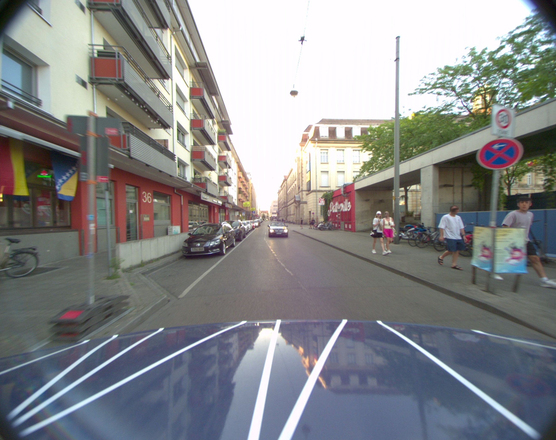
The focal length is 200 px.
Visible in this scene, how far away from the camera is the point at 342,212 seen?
22851 millimetres

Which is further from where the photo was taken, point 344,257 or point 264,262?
point 344,257

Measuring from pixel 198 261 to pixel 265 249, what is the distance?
3.70 meters

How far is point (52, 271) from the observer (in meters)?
5.80

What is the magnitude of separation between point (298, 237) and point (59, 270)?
1484cm

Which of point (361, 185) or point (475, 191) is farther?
point (361, 185)

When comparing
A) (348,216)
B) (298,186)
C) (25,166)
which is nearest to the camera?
(25,166)

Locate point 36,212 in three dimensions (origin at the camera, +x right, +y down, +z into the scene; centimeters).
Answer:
(-772, -31, 620)

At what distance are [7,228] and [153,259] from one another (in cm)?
431

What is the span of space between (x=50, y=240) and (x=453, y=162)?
1653cm

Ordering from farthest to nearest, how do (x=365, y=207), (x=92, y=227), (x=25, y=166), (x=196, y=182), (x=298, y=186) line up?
(x=298, y=186) → (x=365, y=207) → (x=196, y=182) → (x=92, y=227) → (x=25, y=166)

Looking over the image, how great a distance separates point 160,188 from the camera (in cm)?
1240

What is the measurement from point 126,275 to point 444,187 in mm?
15153

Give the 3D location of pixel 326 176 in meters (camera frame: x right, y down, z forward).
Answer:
(9.79, -9.49, 40.30)

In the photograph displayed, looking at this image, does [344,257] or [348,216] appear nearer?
[344,257]

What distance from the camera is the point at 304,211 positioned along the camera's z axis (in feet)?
149

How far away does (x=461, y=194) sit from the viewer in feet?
35.9

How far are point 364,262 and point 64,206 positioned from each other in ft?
36.6

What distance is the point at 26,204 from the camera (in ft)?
18.9

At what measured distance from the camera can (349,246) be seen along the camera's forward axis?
10.8 meters

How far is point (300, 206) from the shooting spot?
45776 mm

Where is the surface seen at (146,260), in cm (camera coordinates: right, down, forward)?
(-474, 138, 700)

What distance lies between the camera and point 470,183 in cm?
1093
